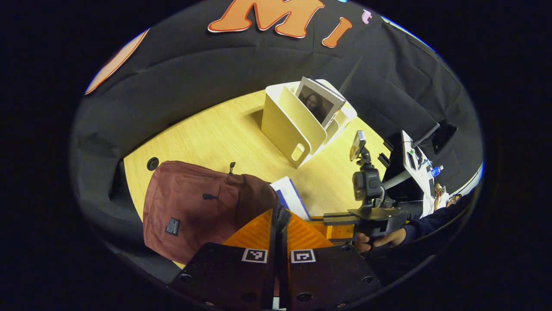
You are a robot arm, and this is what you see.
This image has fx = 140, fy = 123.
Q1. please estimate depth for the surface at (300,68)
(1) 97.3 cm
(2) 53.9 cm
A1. 2

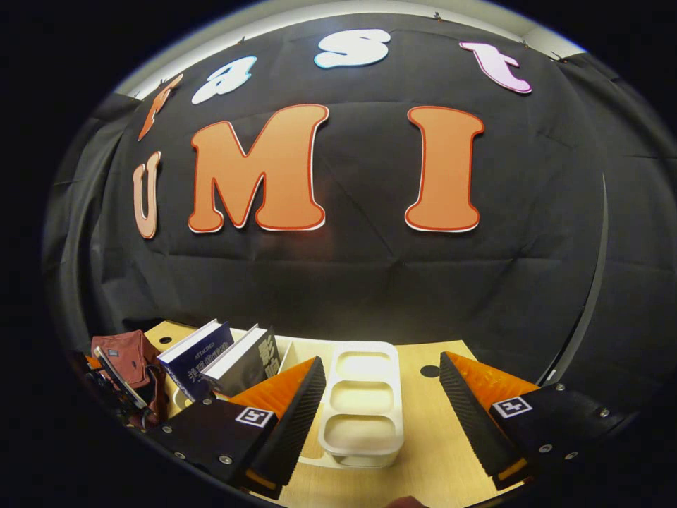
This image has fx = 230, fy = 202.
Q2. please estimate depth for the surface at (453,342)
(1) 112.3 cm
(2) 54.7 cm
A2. 2

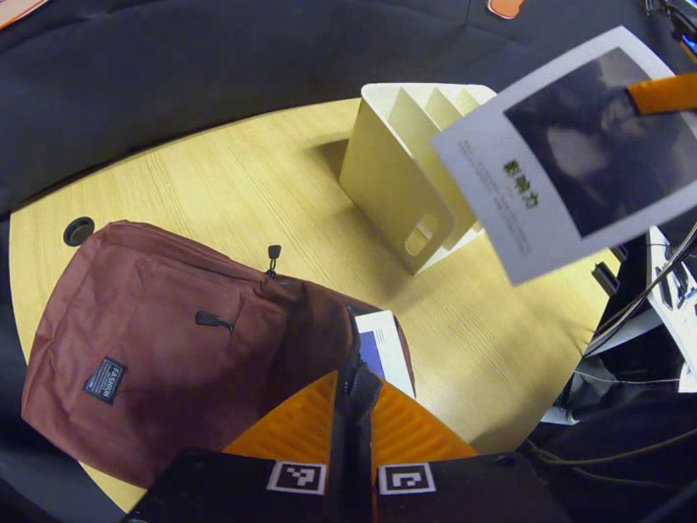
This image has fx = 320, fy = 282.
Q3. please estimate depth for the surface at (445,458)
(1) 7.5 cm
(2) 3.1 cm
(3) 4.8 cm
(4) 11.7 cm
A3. 1

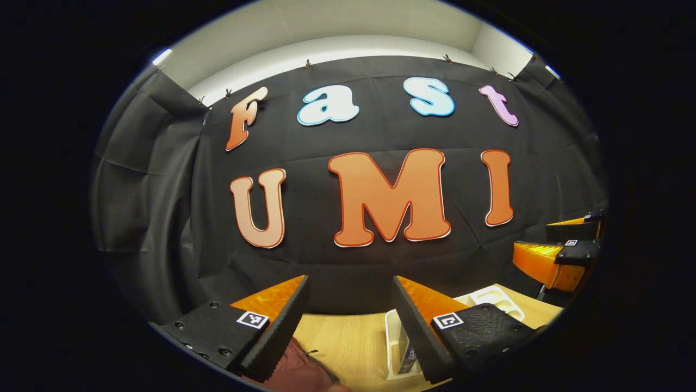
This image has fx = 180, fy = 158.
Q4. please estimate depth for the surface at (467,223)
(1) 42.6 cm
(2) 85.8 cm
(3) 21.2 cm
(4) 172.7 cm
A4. 1

